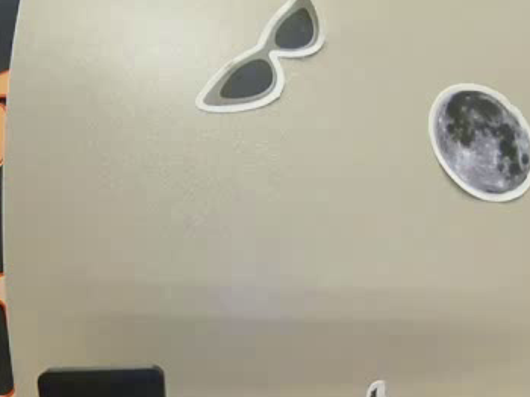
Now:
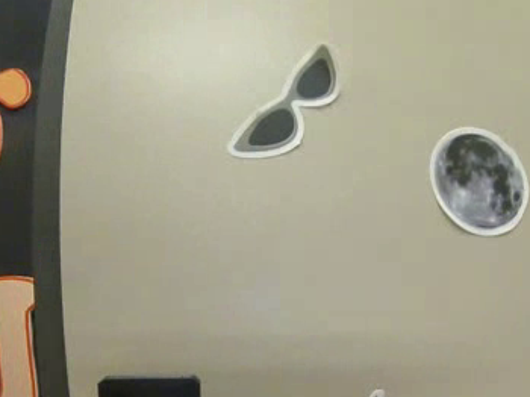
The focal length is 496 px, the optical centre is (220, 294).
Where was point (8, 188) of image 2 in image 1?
hidden
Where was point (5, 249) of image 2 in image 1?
hidden
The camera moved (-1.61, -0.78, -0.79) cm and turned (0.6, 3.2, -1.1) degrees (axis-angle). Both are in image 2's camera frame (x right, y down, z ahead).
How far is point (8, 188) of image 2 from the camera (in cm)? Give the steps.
In image 1: hidden, so can't triangulate
Depth ≈ 62.7 cm
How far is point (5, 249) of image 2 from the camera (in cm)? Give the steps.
In image 1: hidden, so can't triangulate
Depth ≈ 62.7 cm
